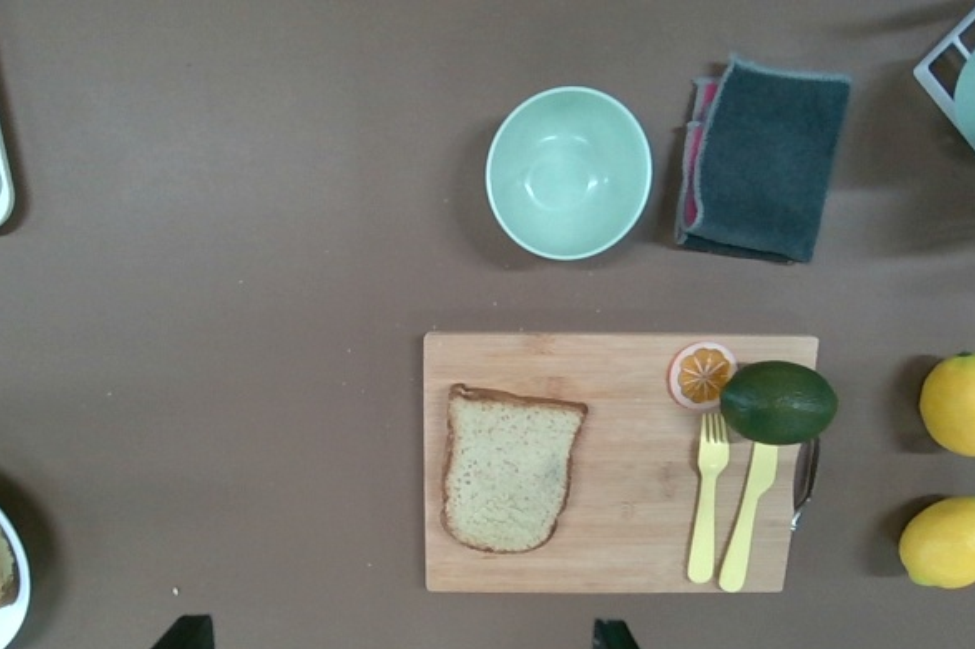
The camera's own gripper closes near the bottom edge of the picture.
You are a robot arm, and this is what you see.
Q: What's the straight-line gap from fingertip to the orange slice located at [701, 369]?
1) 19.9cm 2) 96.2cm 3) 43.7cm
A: 3) 43.7cm
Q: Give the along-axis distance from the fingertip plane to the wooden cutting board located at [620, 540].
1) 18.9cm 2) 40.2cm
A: 2) 40.2cm
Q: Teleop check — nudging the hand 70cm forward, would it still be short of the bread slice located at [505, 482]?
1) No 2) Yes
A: 1) No
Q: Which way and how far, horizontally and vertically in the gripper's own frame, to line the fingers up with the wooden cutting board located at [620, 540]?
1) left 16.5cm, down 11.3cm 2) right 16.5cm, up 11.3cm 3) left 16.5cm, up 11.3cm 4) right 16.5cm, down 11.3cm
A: 4) right 16.5cm, down 11.3cm
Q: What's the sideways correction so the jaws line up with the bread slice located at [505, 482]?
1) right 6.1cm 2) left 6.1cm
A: 1) right 6.1cm
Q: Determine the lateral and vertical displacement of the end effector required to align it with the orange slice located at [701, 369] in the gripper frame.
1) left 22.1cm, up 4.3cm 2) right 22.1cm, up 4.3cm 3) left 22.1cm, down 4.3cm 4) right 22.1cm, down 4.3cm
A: 2) right 22.1cm, up 4.3cm
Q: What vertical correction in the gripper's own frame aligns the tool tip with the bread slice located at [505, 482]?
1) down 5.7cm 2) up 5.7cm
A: 1) down 5.7cm
